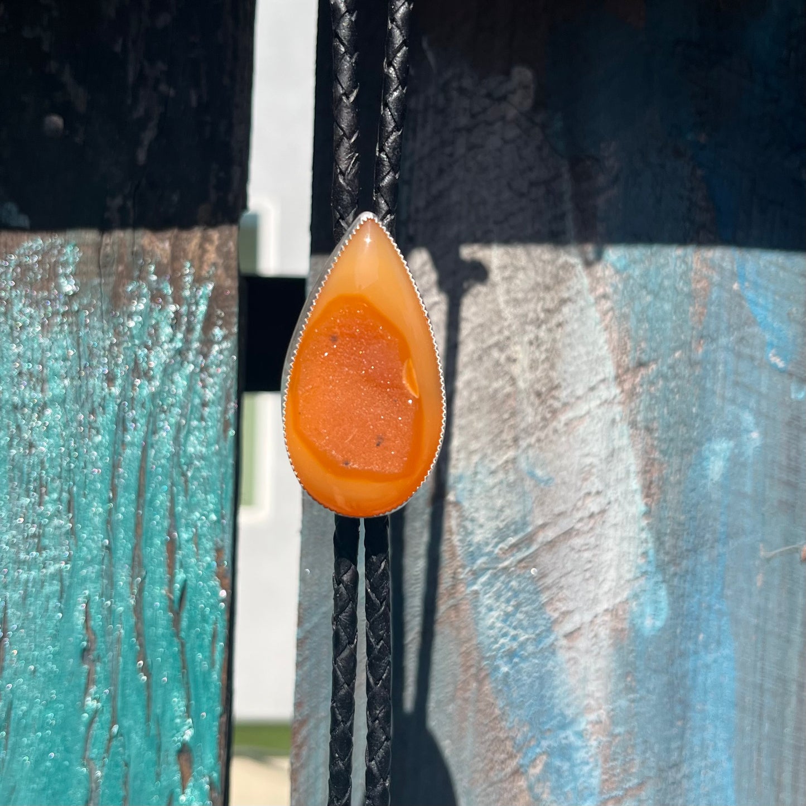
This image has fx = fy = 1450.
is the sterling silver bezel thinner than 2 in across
Yep
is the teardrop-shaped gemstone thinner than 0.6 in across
Nope
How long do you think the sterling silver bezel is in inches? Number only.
2
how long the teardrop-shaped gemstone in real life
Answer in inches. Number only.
2
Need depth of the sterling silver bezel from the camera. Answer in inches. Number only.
9
